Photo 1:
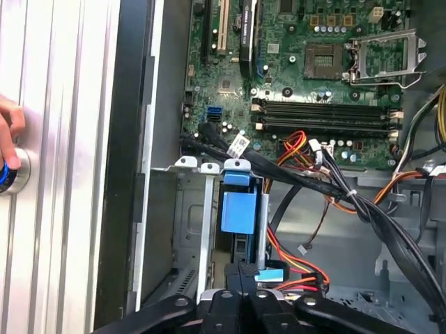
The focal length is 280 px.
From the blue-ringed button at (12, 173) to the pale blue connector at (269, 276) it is 13.8 in.
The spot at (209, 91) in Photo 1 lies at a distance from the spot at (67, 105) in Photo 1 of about 7.8 in.
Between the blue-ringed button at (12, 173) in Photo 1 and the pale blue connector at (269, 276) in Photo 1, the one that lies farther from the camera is the blue-ringed button.
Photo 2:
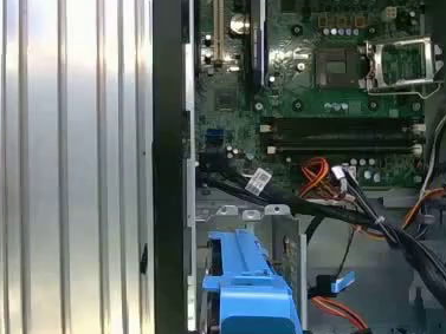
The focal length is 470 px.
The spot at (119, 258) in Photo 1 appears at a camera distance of 6.8 in.
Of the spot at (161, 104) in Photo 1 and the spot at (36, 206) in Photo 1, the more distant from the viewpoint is the spot at (36, 206) in Photo 1.
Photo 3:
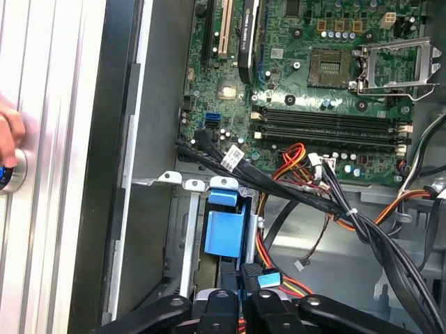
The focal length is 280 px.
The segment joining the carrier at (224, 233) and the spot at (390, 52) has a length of 10.6 in.
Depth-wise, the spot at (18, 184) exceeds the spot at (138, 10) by 7.8 in.
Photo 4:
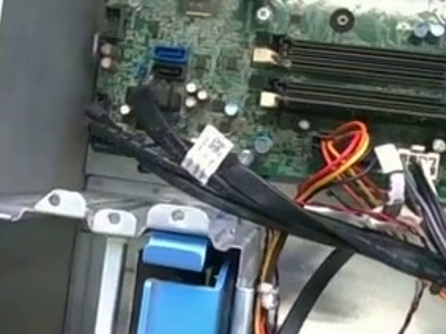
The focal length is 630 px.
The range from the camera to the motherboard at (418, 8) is 12.0 in.
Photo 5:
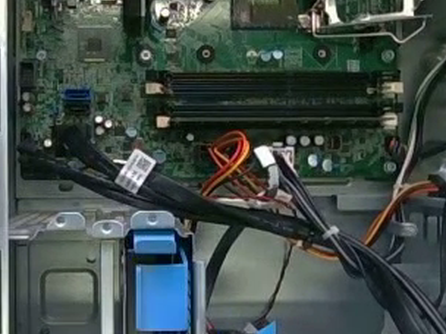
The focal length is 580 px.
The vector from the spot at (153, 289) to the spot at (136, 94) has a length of 6.7 in.
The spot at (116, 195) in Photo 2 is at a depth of 18.8 in.
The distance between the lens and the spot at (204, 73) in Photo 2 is 18.2 in.
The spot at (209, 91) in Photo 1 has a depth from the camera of 12.9 in.
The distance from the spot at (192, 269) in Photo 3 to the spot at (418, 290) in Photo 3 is 6.3 in.
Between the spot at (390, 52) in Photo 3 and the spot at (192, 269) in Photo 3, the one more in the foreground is the spot at (192, 269) in Photo 3.
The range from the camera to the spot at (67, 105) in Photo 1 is 14.5 in.
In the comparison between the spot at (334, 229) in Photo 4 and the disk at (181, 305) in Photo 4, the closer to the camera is the disk at (181, 305) in Photo 4.
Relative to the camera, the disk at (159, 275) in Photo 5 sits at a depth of 9.1 in.
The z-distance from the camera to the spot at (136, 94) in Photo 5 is 14.5 in.
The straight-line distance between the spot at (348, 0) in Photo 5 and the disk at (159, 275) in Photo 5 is 9.7 in.
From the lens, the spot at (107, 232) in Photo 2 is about 18.8 in away.
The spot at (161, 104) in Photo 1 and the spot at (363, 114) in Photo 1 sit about 8.5 in from each other.
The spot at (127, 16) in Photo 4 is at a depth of 12.5 in.
